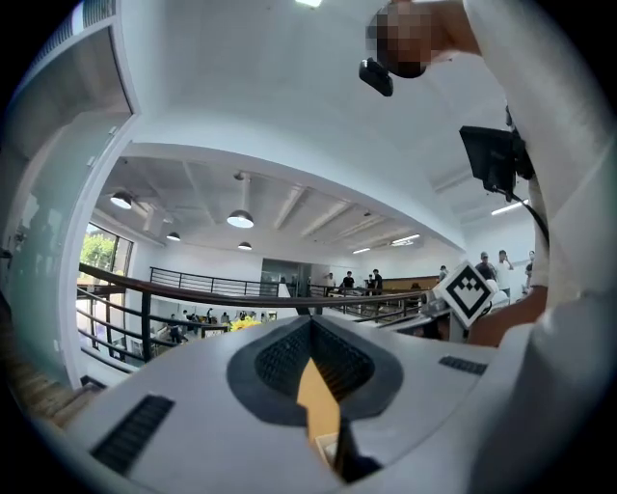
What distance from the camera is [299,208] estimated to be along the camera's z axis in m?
4.602

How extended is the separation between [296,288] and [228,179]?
185.95 inches

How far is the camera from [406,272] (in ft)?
16.853

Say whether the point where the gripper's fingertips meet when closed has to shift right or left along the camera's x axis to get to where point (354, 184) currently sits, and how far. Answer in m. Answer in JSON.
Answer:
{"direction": "right", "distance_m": 0.506}

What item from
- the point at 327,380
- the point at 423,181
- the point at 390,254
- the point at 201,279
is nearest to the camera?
the point at 327,380

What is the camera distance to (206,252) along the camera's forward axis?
506.6cm

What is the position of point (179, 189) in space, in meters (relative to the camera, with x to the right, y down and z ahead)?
(-3.600, -1.590, 3.119)

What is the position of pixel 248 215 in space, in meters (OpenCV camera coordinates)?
(-1.108, -0.565, 2.523)

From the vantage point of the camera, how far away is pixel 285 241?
6078 millimetres

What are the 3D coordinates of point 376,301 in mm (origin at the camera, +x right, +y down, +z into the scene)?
(699, 570, 1370)

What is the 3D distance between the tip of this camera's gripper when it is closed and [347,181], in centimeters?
163.2

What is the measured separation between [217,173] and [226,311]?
4804 mm

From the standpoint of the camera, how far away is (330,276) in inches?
234.78

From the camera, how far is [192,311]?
4.219 m

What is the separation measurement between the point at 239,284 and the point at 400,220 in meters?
5.711

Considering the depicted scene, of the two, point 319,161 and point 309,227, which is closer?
point 319,161

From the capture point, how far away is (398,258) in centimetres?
553.6

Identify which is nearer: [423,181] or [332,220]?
[423,181]

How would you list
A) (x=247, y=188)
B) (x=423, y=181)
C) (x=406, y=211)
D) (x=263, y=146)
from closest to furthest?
(x=263, y=146) < (x=406, y=211) < (x=423, y=181) < (x=247, y=188)

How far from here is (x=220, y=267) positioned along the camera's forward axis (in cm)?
519.4

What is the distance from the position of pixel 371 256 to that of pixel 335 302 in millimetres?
5644

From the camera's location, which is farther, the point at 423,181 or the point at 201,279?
the point at 201,279

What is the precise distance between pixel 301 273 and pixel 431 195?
5.215 m

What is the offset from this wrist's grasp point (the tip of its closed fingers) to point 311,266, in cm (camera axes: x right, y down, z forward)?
(12.8, 82.1, 604.8)

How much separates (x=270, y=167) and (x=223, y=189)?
3055 millimetres

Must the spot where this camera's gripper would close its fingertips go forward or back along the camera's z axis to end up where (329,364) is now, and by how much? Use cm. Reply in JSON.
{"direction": "back", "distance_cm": 2.9}

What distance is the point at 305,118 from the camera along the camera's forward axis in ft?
5.072
